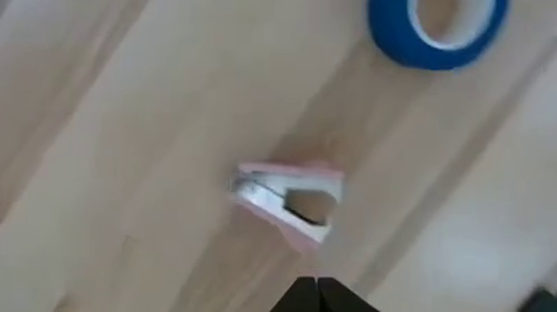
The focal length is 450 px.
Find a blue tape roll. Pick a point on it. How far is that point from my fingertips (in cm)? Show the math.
Where the fingertips would meet: pixel (319, 290), depth ≈ 11.0 cm
Blue tape roll: pixel (409, 46), depth ≈ 21.4 cm
Ahead = object depth - fingertip depth = 21.4 - 11.0 = 10.4 cm
Right of the fingertips ≈ 5.2 cm
Down from the fingertips ≈ -9.7 cm
Straight-line distance = √(ahead² + right² + down²) = √(10.4² + 5.2² + (-9.7)²) = 15.1 cm
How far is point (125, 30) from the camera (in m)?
0.201
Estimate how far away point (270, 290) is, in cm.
26.9
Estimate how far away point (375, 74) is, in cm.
23.3
